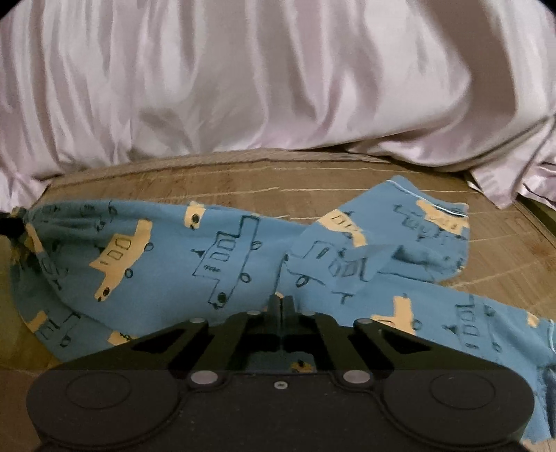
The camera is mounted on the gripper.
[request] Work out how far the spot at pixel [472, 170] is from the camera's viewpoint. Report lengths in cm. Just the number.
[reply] 38.1
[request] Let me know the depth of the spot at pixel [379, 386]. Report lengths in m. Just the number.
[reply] 0.051
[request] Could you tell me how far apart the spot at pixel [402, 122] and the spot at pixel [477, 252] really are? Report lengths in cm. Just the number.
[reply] 24.9
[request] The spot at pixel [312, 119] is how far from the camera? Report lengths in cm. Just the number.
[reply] 39.8
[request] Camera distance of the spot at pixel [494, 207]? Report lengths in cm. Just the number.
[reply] 33.5
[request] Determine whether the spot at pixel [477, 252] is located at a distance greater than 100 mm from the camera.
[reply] Yes.
